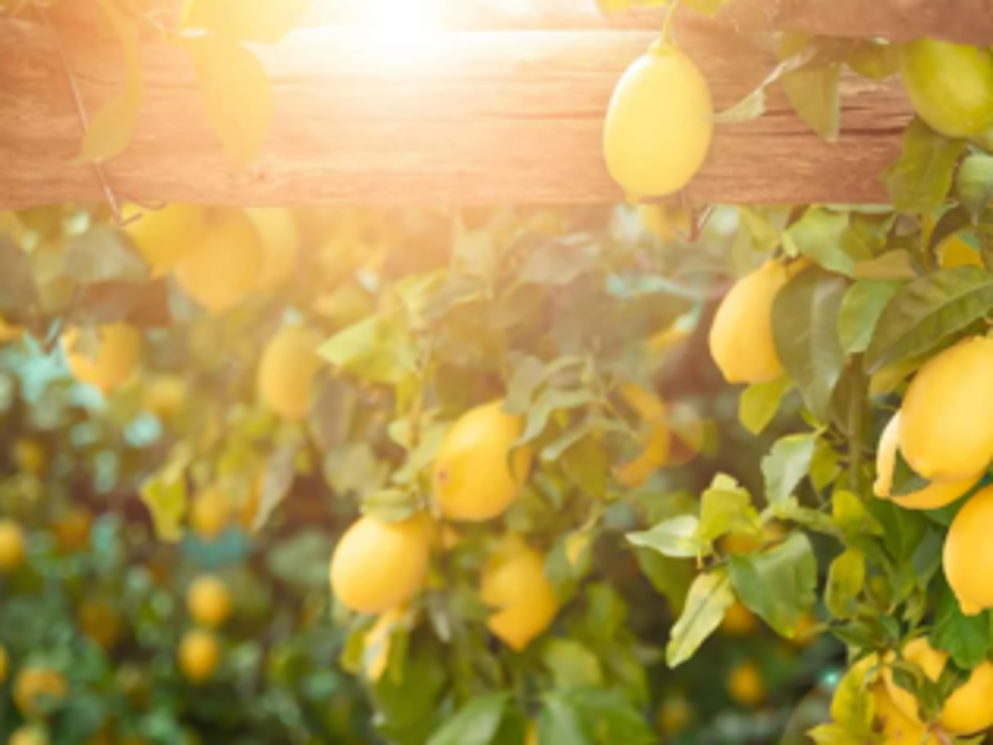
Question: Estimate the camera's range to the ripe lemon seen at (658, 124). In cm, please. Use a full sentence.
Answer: The distance between the lens and the ripe lemon seen at (658, 124) is 137.7 centimeters.

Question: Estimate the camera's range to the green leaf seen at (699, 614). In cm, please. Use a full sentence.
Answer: The distance between the lens and the green leaf seen at (699, 614) is 156.0 centimeters.

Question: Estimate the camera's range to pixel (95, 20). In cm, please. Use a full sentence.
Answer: The distance between the lens and pixel (95, 20) is 141.8 centimeters.

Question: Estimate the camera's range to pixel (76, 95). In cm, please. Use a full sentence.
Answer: The distance between the lens and pixel (76, 95) is 142.6 centimeters.

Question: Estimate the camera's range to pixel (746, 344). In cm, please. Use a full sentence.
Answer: The distance between the lens and pixel (746, 344) is 159.7 centimeters.

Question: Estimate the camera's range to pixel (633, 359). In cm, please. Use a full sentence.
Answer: The distance between the lens and pixel (633, 359) is 189.9 centimeters.

